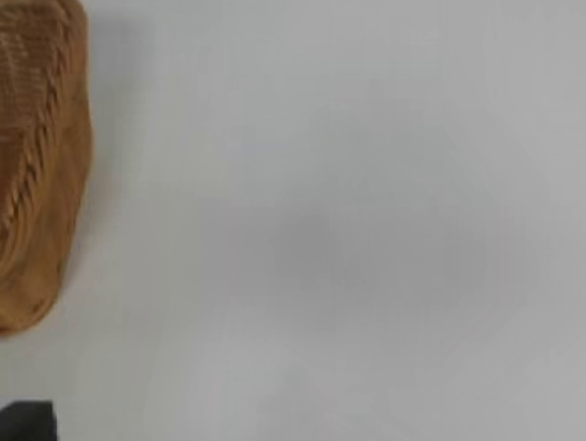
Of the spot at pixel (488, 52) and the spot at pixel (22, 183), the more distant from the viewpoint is the spot at pixel (488, 52).
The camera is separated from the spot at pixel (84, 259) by 454 mm.
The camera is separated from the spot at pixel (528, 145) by 467 mm.
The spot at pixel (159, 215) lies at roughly 467 mm from the camera.
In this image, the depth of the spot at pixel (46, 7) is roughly 452 mm.
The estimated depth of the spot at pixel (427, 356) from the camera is 389 mm.
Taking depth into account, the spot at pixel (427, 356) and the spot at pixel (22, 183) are 196 mm apart.
